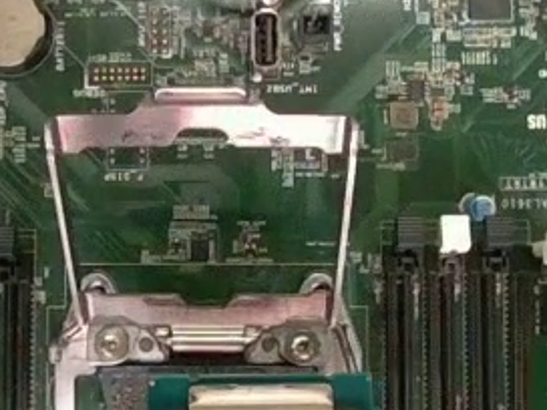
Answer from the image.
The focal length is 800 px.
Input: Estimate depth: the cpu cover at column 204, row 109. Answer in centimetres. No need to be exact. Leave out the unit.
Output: 20
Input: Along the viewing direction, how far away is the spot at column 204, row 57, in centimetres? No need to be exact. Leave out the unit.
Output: 20
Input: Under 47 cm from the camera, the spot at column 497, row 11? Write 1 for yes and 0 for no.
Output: 1
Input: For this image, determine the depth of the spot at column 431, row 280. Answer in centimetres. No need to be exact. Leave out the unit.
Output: 20
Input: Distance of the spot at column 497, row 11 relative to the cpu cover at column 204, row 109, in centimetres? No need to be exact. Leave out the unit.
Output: 8
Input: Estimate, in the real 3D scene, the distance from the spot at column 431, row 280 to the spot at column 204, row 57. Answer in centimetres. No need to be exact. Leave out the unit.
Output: 8
